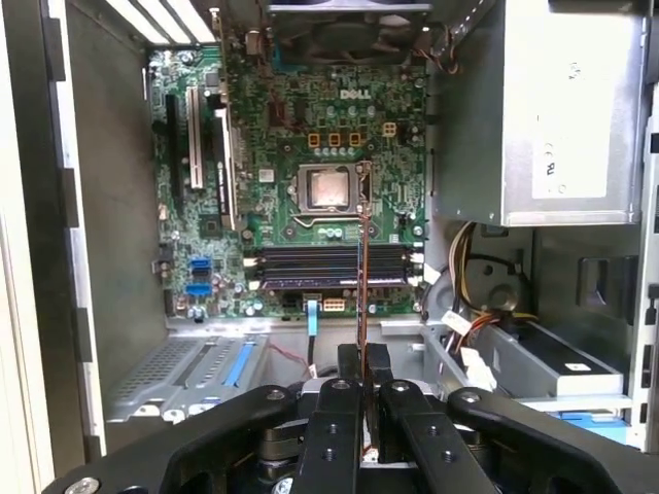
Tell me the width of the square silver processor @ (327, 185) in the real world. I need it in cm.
The square silver processor @ (327, 185): about 5.6 centimetres.
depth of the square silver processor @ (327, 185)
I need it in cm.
The square silver processor @ (327, 185) sits about 36.6 centimetres away.
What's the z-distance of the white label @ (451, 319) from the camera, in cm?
Around 36.4 centimetres.
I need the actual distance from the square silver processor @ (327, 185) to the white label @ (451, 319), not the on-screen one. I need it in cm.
About 16.3 centimetres apart.
